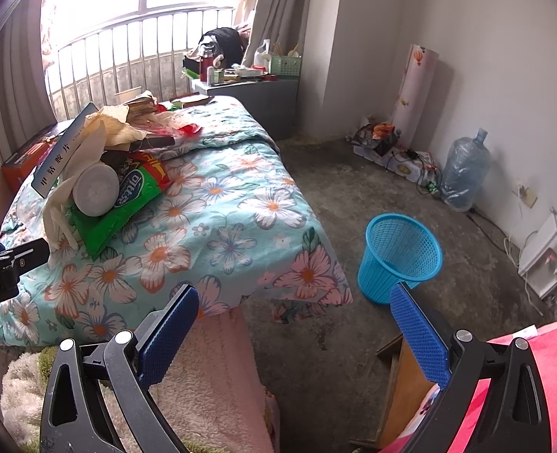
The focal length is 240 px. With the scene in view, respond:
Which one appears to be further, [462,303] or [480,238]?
[480,238]

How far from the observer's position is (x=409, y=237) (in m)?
0.673

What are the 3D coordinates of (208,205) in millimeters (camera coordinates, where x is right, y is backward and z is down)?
(-80, -260, -24)

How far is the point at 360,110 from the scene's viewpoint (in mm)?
1377

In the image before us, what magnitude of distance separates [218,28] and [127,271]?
1.769 metres

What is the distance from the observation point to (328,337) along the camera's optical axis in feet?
1.950

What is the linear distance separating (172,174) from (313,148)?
1.152 metres

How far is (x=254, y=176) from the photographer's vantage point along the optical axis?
301mm

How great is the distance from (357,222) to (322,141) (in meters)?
0.719

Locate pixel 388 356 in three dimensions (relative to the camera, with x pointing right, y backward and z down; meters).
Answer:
(0.303, -0.540, 0.371)

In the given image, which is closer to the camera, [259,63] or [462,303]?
[462,303]

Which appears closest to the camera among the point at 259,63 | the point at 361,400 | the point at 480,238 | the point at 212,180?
the point at 212,180

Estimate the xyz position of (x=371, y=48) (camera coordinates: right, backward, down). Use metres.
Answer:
(0.535, -1.029, -1.069)

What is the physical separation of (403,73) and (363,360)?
5.120ft

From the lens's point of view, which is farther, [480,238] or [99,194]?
[480,238]

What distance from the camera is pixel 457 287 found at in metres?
0.707

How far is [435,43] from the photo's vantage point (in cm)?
86.0

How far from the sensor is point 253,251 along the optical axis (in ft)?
0.742

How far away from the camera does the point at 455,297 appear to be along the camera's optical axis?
26.65 inches

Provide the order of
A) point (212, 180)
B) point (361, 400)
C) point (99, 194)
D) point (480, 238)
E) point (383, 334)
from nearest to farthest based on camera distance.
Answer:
1. point (99, 194)
2. point (212, 180)
3. point (361, 400)
4. point (383, 334)
5. point (480, 238)

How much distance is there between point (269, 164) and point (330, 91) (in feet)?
3.765

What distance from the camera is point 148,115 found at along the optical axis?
0.911 ft

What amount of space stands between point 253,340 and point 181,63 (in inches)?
90.51
